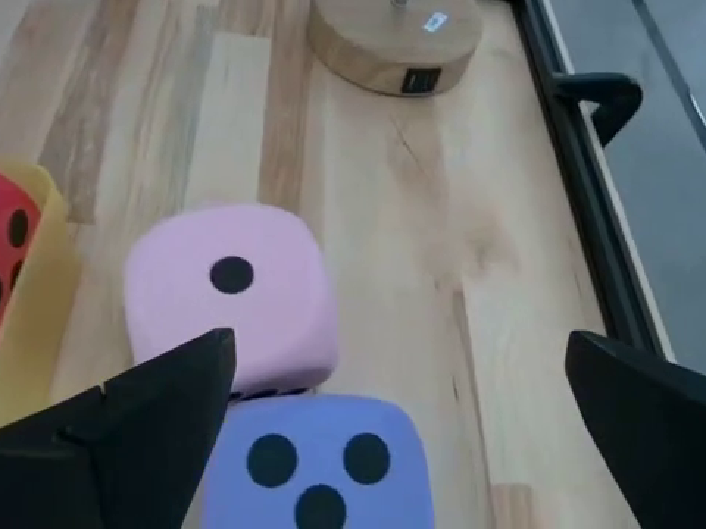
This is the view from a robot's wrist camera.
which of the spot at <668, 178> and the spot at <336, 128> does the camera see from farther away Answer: spot at <668, 178>
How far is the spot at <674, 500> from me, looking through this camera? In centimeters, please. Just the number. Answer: 7.5
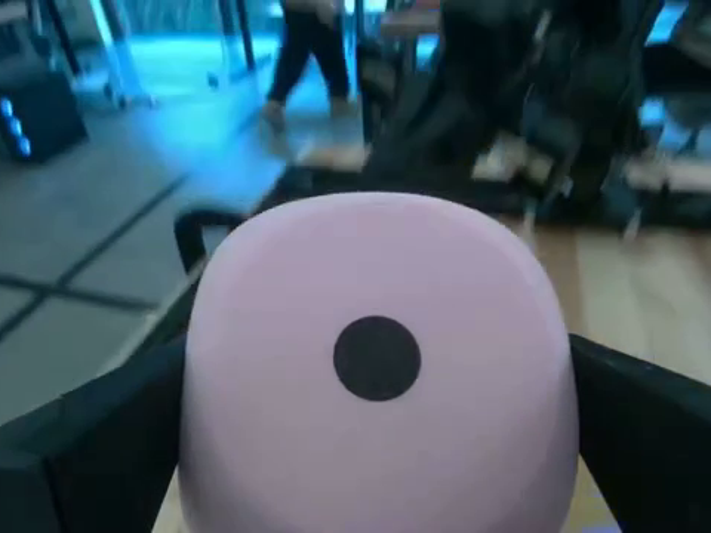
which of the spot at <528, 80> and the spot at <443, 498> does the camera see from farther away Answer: spot at <528, 80>
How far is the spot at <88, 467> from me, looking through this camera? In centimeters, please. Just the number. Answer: 6.4
